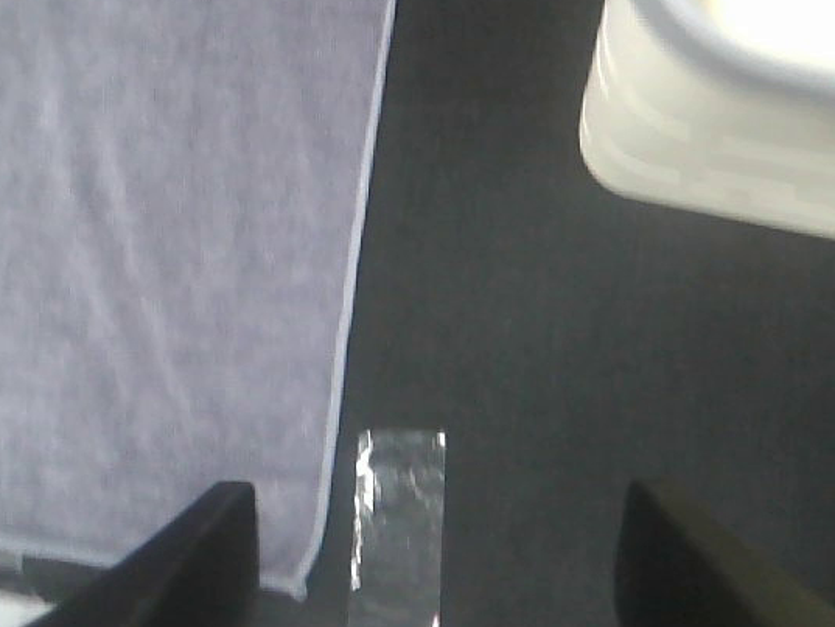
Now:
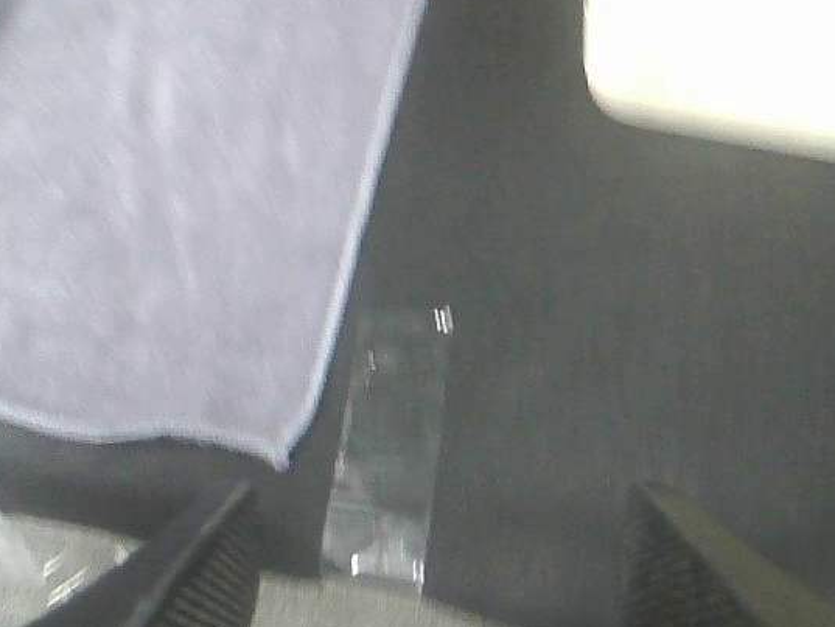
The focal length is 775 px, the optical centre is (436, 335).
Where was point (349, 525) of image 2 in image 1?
out of view
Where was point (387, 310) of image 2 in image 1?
[383, 426]
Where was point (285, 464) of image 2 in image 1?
[303, 592]
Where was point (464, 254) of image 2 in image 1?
[453, 360]
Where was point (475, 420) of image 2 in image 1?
[472, 537]
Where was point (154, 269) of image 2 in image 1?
[145, 391]
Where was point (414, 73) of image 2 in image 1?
[387, 128]
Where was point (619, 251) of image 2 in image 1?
[607, 351]
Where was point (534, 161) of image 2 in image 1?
[521, 243]
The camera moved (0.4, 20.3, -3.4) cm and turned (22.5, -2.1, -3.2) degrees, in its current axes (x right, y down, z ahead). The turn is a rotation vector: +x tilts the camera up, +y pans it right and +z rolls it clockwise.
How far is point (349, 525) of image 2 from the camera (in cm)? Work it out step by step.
Same point in image 1: out of view, so can't triangulate
Depth ~ 33.3 cm
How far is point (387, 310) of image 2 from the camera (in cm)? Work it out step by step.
Same point in image 1: (383, 426)
Lens distortion: small
With the camera's turn undone = (383, 426) rotated by (-22.5, 2.1, 3.2) degrees = (392, 764)
Parallax in y = 764 - 310 = 454 px
Pixels from centre = 764 - 335 = 429 px
Depth = (focal length * move down - pixels from centre * move ahead) / parallax = (775 * 20.3 - 429 * (-3.4)) / 454 = (15732.5 - (-1458.6)) / 454 = 17191.1 / 454 = 37.9 cm
